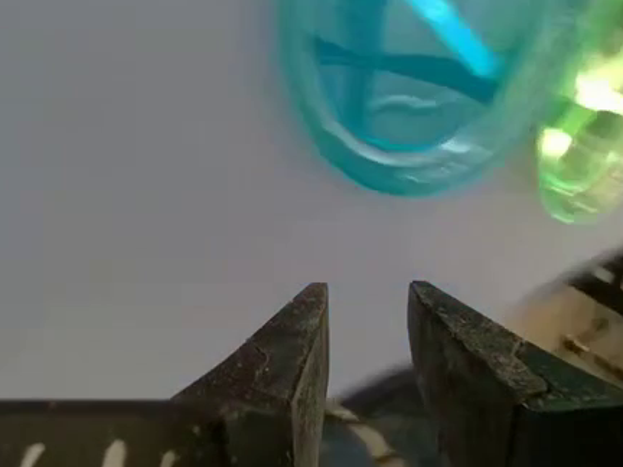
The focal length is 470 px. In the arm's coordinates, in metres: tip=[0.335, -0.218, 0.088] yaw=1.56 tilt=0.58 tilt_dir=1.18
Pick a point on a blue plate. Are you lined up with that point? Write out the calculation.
Blue plate: at (414, 82)
Going straight down, the gripper lands at: (233, 176)
Gap right in the image ~ 0.079 m
Gap up in the image ~ 0.024 m
Image right, in the arm's axes = (cos(yaw), sin(yaw)) = (cos(1.56), sin(1.56)) = (0.011, 1.000)
Image up, in the arm's axes = (-sin(yaw), cos(yaw)) = (-1.000, 0.011)
Move = gap right * image right + gap up * image up = 0.079 * (0.011, 1.000) + 0.024 * (-1.000, 0.011) = (-0.023, 0.079) m
Target = tip + move = (0.335, -0.218) + (-0.023, 0.079) = (0.312, -0.139) m
Length of the move = sqrt((-0.023)**2 + 0.079**2) = 0.082 m
Lined up (within 0.02 m)? 0.082 >= 0.02, so no
